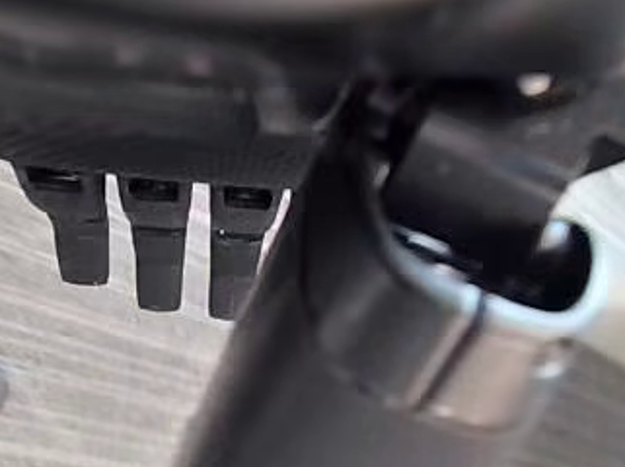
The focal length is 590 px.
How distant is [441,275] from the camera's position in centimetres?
6.0

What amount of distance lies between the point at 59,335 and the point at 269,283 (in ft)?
1.94

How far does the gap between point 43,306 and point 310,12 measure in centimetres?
60.9

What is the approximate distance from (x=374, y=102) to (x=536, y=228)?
23 mm

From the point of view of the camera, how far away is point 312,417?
0.07m

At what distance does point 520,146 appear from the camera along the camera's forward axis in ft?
0.21

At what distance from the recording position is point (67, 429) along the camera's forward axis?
585 mm

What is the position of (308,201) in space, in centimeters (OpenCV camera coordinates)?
(-0.1, -0.3, 6.8)

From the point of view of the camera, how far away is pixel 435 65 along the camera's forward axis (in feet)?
0.20

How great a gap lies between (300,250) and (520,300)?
25 millimetres

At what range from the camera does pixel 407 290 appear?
0.194 ft

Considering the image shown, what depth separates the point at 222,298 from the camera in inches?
6.36

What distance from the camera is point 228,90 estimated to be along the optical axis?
0.207 ft

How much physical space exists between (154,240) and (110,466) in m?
0.55

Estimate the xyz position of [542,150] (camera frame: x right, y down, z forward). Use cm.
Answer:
(2.4, -0.8, 6.6)

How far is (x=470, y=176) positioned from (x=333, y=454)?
1.34 inches

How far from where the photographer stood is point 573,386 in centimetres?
111.2

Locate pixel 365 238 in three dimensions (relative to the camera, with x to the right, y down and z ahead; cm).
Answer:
(0.5, 0.1, 6.1)
